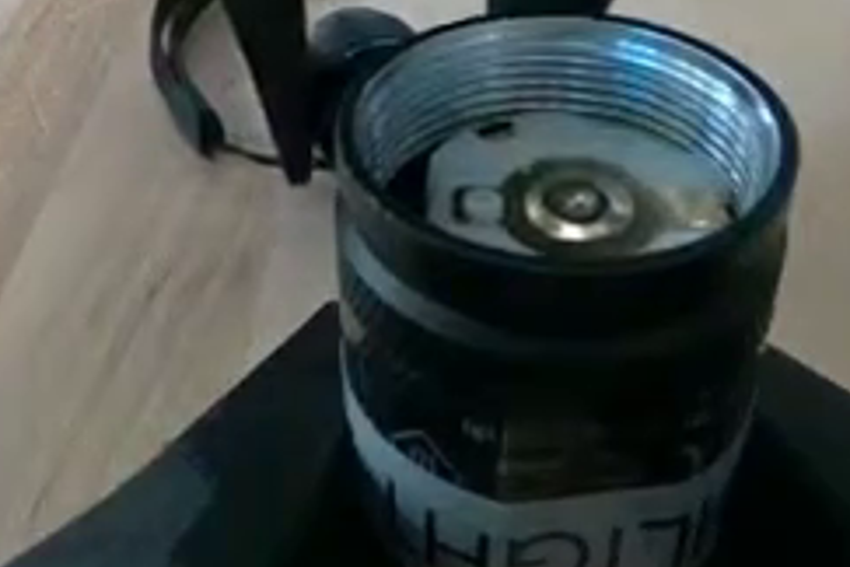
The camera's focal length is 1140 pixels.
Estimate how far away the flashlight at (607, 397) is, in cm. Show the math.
Real size ~ 2.5 cm
Opposite edges: (348, 397), (750, 397)
Size in pixels = 750 - 348 = 402 px
Depth = focal length * real size / size in pixels = 1140 * 2.5 / 402 = 7.1 cm
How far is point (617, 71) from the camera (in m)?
0.080
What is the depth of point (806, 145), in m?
0.224
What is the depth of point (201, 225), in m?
0.207
